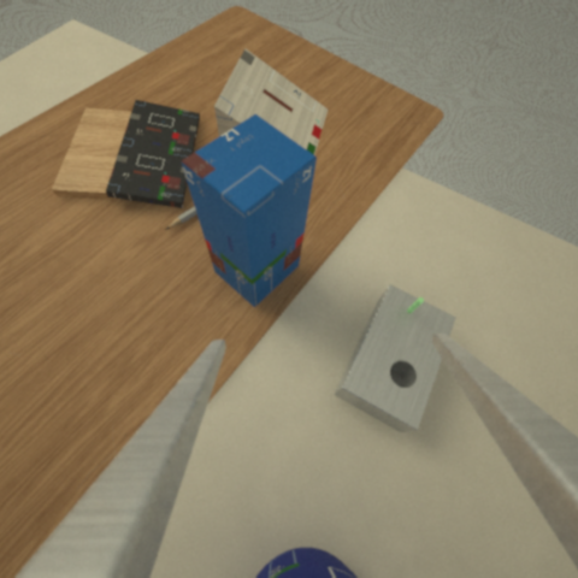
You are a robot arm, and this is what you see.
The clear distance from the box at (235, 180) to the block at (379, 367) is 83 mm.
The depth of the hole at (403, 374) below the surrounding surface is 30 mm.
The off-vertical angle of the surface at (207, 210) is 0 degrees.
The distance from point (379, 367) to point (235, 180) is 170 mm.
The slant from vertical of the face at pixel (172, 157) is 81 degrees.
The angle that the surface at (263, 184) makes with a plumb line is 90 degrees.
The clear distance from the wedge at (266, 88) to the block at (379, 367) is 174 mm.
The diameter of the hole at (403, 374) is 21 mm.
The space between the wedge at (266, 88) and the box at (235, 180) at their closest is 105 mm.
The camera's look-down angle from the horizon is 64 degrees.
